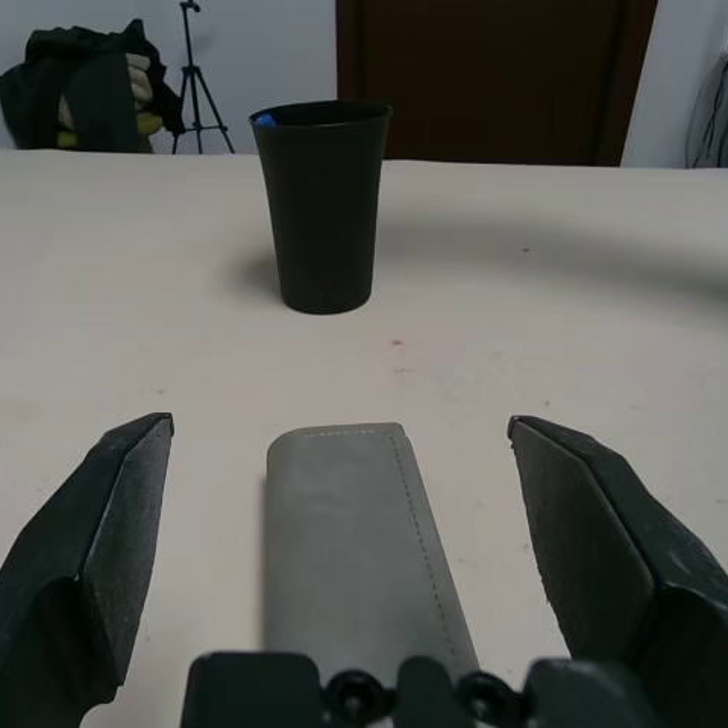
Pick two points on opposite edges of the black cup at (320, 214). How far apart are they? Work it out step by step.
Real span ≈ 13.5 cm
Endpoints: (320, 102), (320, 314)
Apparent span = 314 − 102 = 212 px
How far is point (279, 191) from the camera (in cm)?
34.4
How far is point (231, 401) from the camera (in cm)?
30.8
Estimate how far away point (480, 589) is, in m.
0.202
